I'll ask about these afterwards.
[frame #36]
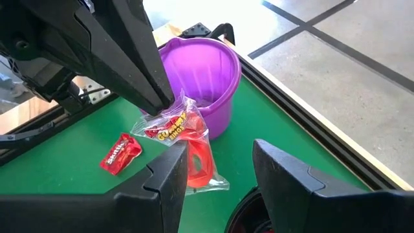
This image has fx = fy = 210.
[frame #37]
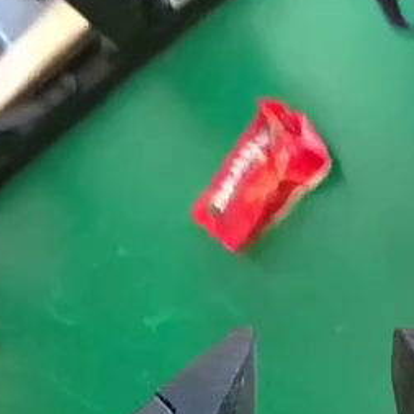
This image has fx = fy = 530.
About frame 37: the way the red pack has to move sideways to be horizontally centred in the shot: left.
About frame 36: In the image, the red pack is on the left.
